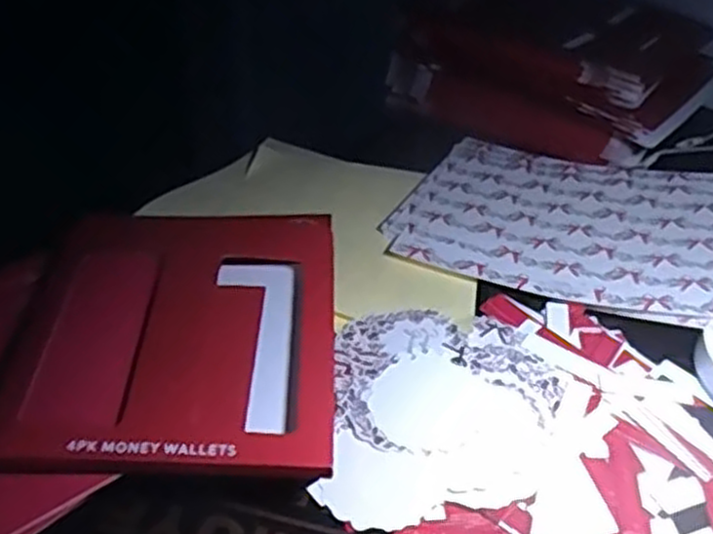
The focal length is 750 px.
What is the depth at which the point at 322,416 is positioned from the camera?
42.4 centimetres

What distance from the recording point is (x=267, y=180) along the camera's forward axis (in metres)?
0.675

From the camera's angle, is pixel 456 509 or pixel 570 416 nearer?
pixel 456 509

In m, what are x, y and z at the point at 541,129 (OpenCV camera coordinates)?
(0.224, -0.167, 0.927)

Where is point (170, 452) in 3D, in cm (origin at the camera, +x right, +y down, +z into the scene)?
(-9.9, 9.9, 39.6)

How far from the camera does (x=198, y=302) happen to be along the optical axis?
49.0cm

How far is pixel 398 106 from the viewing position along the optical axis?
844 mm

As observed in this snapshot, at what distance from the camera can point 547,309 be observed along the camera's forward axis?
0.553m

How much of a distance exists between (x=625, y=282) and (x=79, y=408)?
0.386m

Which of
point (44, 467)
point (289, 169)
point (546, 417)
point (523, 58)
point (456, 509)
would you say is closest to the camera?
point (44, 467)

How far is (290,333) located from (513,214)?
248 millimetres

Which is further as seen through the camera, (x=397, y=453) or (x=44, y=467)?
(x=397, y=453)

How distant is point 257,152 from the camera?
2.344ft

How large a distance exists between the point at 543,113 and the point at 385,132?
203mm

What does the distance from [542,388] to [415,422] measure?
0.091 meters

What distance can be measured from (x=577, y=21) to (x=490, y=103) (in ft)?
0.420

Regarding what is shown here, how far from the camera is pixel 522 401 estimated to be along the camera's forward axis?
47.6cm

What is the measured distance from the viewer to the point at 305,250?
0.542 meters

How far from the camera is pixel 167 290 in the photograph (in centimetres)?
49.1

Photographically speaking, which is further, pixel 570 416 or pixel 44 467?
pixel 570 416

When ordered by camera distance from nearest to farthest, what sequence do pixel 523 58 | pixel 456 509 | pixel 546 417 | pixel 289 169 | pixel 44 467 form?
pixel 44 467, pixel 456 509, pixel 546 417, pixel 289 169, pixel 523 58

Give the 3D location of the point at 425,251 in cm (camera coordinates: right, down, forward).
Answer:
(5.4, -1.2, 59.6)

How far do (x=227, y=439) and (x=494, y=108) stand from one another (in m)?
0.617
